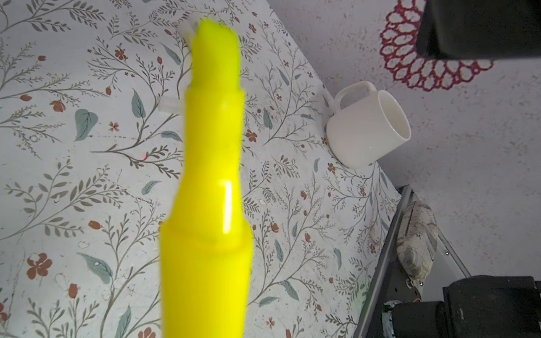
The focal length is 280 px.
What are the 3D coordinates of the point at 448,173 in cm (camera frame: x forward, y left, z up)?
(63.5, -32.4, -1.3)

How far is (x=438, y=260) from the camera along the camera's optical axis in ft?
2.00

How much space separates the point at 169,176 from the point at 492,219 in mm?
628

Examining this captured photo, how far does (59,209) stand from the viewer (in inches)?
7.17

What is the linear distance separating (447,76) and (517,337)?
40.0 centimetres

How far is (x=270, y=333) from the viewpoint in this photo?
274 millimetres

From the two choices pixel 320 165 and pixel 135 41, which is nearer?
pixel 135 41

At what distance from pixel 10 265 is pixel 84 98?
146 mm

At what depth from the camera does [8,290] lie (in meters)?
0.14

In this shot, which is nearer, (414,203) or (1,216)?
(1,216)

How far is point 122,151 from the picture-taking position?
0.24m

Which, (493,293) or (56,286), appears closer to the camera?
(56,286)

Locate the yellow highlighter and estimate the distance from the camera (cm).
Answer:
(205, 273), 4.5 cm

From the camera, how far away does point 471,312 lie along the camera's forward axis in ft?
1.10

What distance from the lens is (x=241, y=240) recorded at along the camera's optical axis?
0.05 metres

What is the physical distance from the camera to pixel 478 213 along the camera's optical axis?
64.2 cm

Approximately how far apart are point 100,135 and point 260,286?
0.21m

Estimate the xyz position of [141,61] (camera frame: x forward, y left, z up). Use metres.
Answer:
(0.294, 0.141, 0.110)
